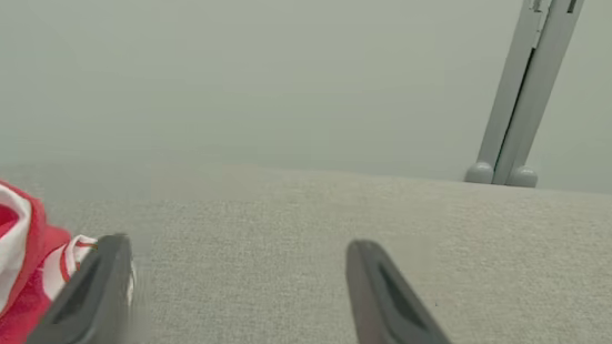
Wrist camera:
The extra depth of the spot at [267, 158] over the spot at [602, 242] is 0.428 m.
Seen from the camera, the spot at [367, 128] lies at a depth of 0.845 m.
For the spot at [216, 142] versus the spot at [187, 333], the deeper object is the spot at [216, 142].
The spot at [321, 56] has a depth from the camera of 0.796 m.
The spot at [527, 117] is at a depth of 0.848 m.
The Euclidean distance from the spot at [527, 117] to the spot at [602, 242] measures 0.448 m.
